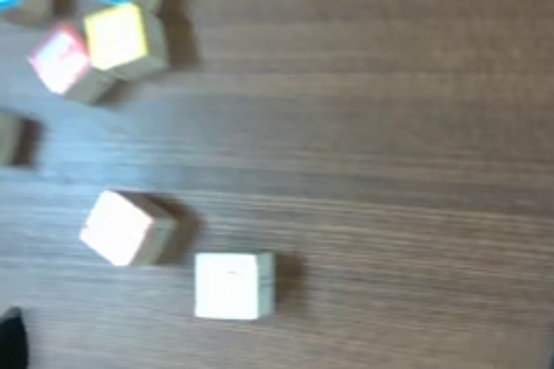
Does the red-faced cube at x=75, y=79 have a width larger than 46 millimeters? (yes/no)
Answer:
no
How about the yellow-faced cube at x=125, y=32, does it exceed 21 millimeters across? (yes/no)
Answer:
yes
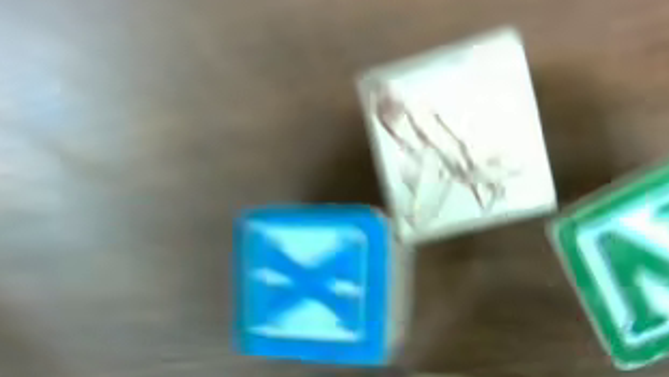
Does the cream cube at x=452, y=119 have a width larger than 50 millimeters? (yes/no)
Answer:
no
